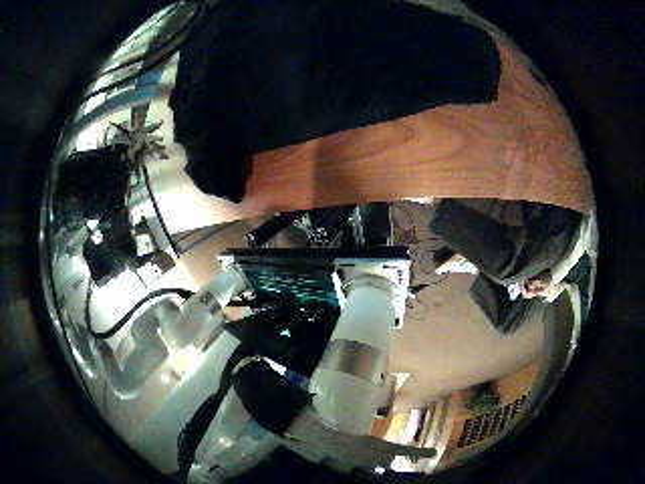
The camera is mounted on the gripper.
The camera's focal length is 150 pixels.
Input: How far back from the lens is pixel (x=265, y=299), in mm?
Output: 508 mm
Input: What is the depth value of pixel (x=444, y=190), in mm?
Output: 113 mm
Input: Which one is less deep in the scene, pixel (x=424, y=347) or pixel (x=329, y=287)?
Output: pixel (x=329, y=287)
